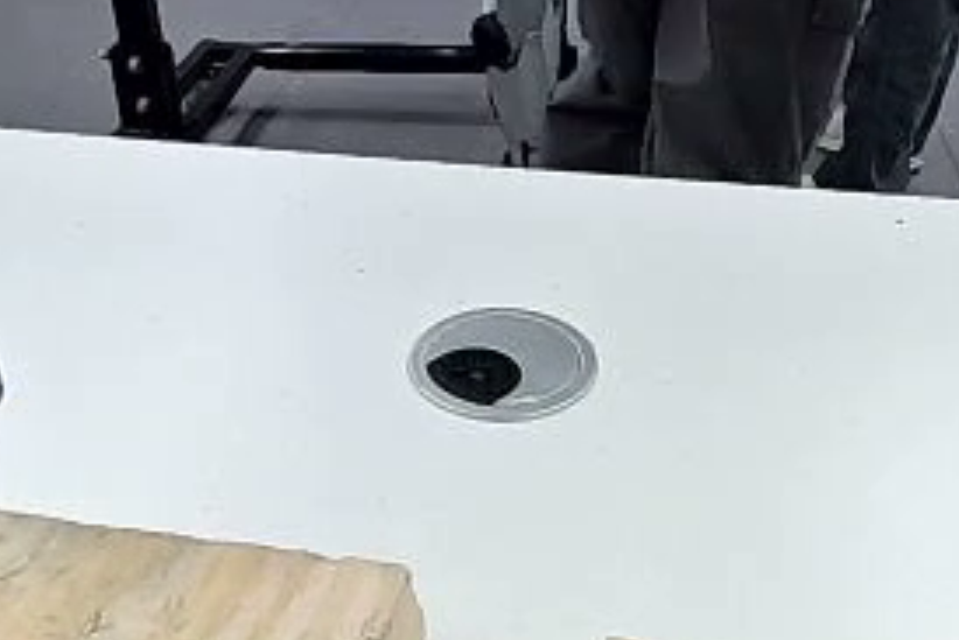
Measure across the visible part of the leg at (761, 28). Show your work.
Actual span ≈ 16.4 cm
Edges: (660, 23), (852, 34)
Span in the image = √((852 − 660)² + (34 − 23)²) = 192 px
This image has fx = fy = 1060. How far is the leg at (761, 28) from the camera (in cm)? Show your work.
Depth = focal length × actual span ÷ span in the image = 1060 × 16.4 ÷ 192 = 90.5 cm
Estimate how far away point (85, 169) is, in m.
0.442
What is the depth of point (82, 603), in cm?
21.9
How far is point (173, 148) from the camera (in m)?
0.459
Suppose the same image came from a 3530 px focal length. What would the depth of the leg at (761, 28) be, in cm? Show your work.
Depth = focal length × actual span ÷ span in the image = 3530 × 16.4 ÷ 192 = 301.5 cm
